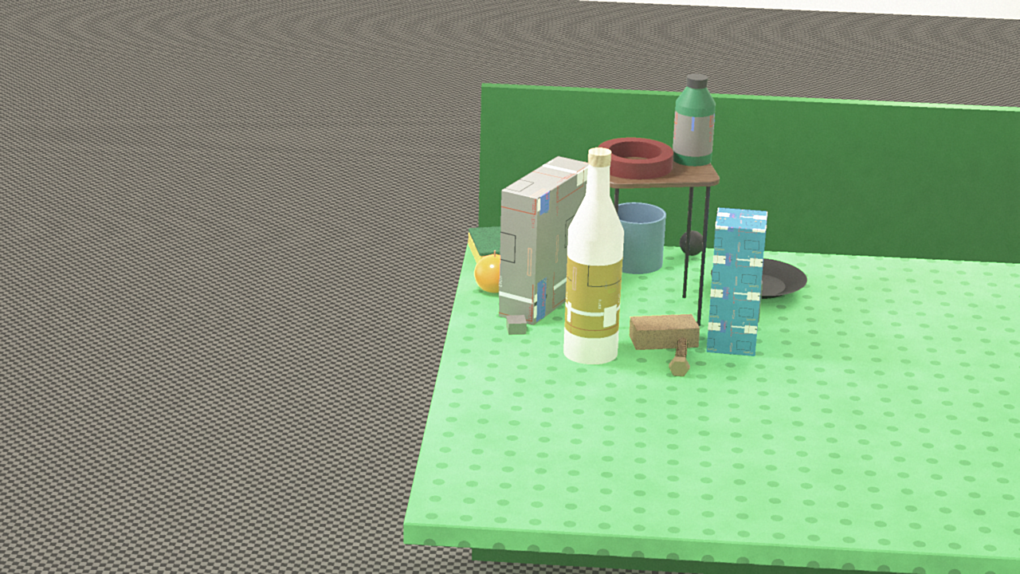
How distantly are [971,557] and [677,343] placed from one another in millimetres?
607

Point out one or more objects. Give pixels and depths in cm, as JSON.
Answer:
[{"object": "bottle", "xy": [694, 123], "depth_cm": 277.8}]

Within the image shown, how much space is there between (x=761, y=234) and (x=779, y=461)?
35.7 centimetres

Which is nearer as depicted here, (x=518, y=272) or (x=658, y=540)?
(x=658, y=540)

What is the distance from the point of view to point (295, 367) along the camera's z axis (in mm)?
4506

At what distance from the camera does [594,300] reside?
2.688m

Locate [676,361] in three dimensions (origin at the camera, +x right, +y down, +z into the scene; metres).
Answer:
(0.228, 0.102, 2.690)

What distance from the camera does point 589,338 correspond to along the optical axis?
2712 mm

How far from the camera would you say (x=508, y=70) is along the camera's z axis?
21.606 feet

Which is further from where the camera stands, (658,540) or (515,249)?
(515,249)

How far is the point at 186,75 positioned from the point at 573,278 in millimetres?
3993

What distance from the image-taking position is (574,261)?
2.679m

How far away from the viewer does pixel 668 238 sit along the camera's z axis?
3.469m

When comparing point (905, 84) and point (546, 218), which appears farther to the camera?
point (905, 84)

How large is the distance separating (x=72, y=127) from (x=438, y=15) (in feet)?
5.546

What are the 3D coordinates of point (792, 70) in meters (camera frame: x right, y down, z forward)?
(0.962, -0.737, 6.666)

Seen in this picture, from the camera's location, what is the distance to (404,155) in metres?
5.811

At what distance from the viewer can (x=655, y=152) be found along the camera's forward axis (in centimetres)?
281.4
